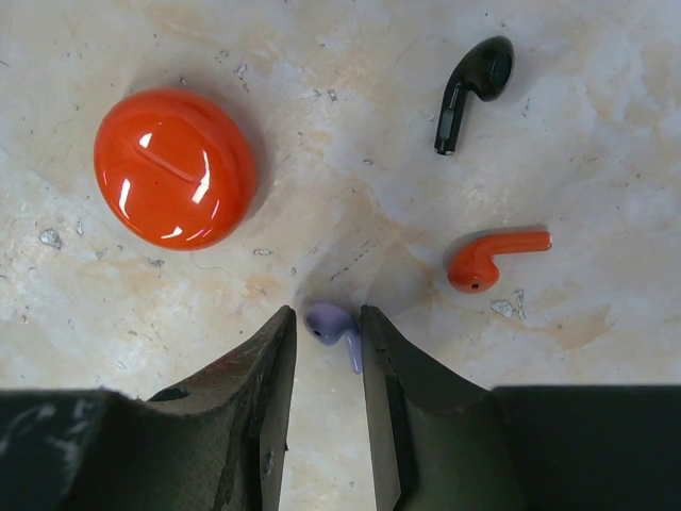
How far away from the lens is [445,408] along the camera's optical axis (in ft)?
0.208

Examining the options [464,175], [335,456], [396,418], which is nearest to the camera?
[396,418]

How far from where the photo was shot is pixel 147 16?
12.2 cm

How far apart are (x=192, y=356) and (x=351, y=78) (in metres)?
0.125

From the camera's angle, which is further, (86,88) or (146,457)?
(86,88)

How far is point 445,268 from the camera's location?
5.50 inches

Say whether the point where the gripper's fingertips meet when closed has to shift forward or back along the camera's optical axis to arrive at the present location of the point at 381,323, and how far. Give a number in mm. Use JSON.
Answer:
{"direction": "back", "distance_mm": 25}

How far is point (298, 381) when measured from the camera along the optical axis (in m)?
0.170

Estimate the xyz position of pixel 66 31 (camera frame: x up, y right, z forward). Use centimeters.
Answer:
(7.0, -8.4, 12.7)

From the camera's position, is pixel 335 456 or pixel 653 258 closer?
pixel 653 258

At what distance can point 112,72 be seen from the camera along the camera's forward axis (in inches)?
5.12

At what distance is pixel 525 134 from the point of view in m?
0.119

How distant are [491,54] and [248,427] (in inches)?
3.99

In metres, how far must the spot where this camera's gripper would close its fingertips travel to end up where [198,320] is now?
0.055

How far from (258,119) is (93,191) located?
0.069 meters

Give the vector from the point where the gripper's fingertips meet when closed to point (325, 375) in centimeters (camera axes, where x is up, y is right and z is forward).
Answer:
(-2.6, -0.2, 1.7)

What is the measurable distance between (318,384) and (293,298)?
1.58 inches

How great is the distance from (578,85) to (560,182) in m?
0.027

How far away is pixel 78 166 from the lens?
145 mm

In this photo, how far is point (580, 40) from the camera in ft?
0.354

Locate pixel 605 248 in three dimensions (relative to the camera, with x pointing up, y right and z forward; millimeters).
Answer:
(3, 83, 129)

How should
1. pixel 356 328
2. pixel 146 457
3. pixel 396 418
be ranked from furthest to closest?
pixel 356 328 → pixel 396 418 → pixel 146 457

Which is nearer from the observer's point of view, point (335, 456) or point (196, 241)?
point (196, 241)

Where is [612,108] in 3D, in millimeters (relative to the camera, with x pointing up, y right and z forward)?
(41, 75, 113)

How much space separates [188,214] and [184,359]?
77mm

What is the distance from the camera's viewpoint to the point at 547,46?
0.110 meters

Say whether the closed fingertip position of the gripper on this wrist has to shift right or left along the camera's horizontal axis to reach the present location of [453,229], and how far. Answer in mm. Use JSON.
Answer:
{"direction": "right", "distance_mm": 40}
